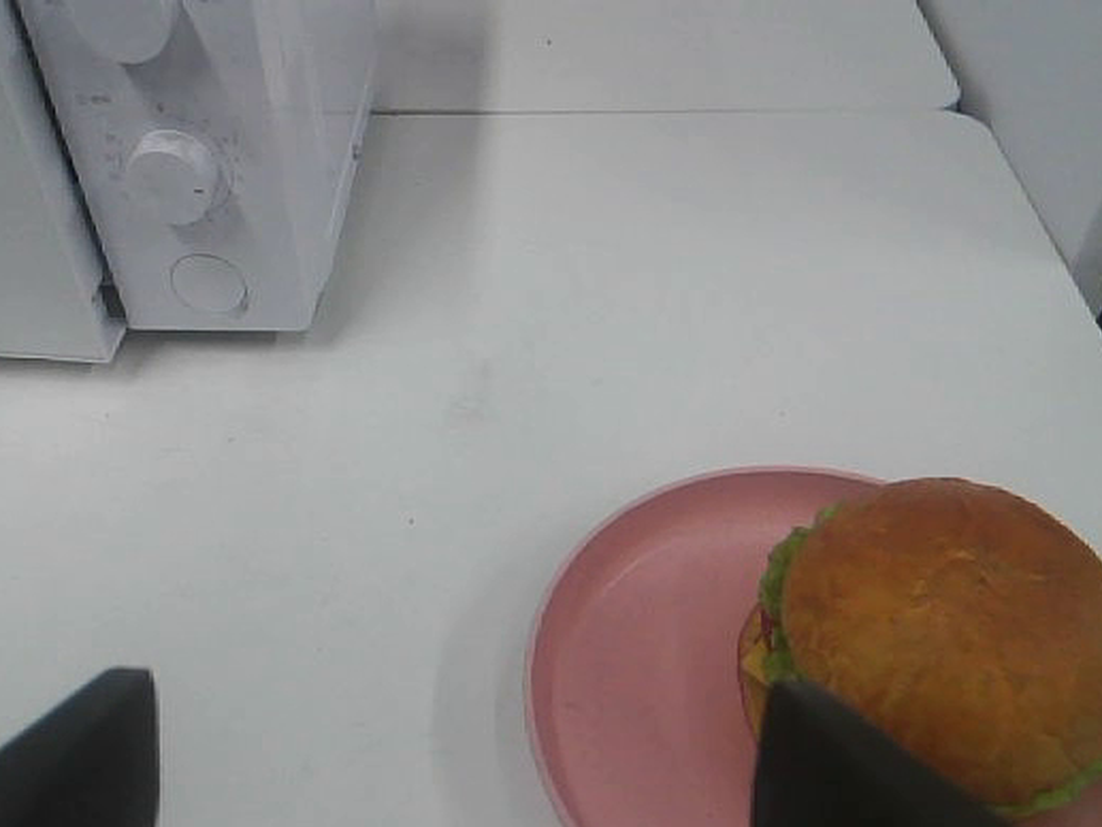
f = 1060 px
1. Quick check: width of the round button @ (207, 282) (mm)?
33mm
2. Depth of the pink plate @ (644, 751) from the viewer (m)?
0.381m
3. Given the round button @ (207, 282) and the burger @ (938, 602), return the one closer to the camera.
the burger
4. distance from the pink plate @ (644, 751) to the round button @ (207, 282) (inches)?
11.4in
